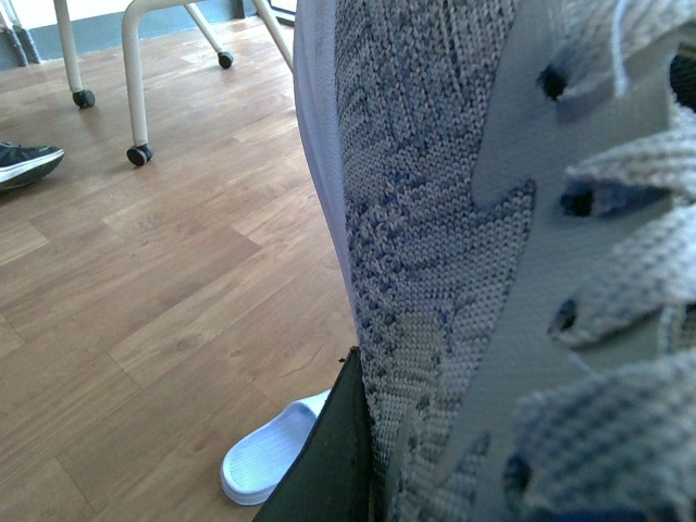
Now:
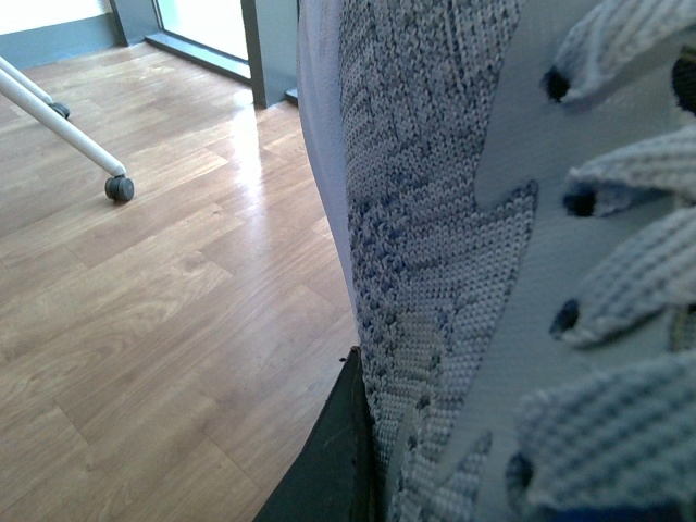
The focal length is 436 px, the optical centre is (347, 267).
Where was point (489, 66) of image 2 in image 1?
moved
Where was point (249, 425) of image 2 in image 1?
[250, 425]
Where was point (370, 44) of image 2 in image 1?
moved
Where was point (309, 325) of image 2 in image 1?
[311, 323]
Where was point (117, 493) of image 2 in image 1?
[115, 495]
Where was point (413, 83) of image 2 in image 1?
moved
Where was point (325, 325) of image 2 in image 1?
[328, 323]
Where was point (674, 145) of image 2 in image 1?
moved
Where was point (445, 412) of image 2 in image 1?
on the gripper
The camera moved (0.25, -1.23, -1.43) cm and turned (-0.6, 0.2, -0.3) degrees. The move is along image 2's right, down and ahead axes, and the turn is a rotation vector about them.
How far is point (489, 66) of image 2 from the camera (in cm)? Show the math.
Same point in image 1: it moved, so can't triangulate
Depth ≈ 6.4 cm
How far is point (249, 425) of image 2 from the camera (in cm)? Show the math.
Same point in image 1: (250, 425)
Lens distortion: small
Corrected for the turn = (250, 425) rotated by (0.6, -0.2, 0.3) degrees = (248, 419)
Shift in y = 419 - 425 = -6 px, too small to triangulate
Depth ≈ 60.3 cm
